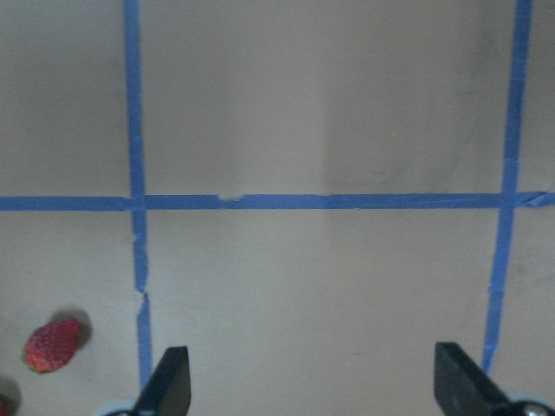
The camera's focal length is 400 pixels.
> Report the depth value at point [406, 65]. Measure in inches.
~9.9 inches
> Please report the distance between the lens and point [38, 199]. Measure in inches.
~10.7 inches
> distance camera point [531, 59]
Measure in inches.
~9.8 inches
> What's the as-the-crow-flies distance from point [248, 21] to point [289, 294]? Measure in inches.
~7.1 inches
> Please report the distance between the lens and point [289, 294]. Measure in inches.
~10.9 inches
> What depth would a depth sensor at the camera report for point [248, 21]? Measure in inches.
~9.9 inches
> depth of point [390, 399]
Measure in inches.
~11.3 inches
